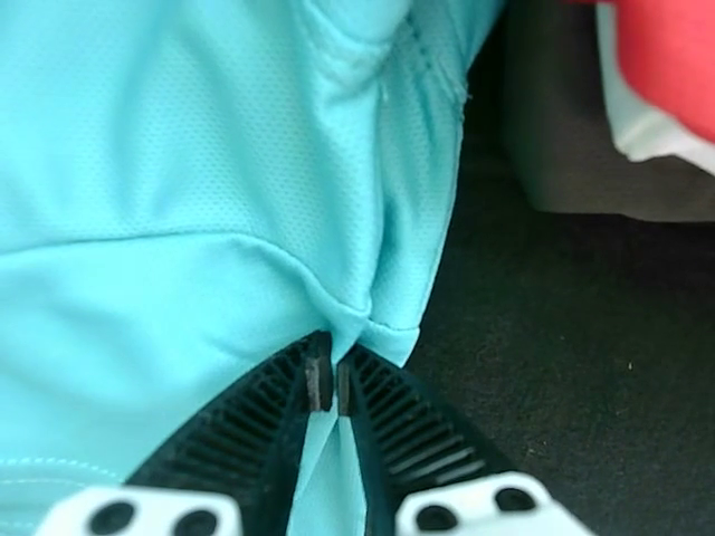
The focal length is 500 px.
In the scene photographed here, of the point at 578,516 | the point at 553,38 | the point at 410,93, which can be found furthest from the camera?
the point at 578,516

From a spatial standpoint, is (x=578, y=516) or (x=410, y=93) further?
(x=578, y=516)

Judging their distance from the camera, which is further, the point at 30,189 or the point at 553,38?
the point at 30,189

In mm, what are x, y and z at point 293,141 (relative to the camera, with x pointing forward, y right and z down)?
(112, -17, -28)

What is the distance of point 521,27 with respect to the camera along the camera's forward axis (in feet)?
0.322

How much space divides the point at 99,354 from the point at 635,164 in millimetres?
131

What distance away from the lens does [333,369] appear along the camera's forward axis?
12.4cm

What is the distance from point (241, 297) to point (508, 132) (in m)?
0.074

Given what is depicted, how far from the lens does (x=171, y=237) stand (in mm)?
121

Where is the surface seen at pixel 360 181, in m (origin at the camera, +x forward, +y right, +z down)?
(0.111, -0.002, -0.019)

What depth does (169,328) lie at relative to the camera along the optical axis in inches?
5.05

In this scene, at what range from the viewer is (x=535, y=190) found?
10.3cm

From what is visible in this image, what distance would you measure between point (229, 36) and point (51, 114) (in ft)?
0.149

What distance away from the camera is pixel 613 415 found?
0.147 m

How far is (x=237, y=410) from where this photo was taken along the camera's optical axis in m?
0.098

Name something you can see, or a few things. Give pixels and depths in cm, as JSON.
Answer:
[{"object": "turquoise shirt", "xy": [190, 168], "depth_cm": 11.7}]

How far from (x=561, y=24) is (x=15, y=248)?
0.129 m

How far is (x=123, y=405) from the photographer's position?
5.35 inches
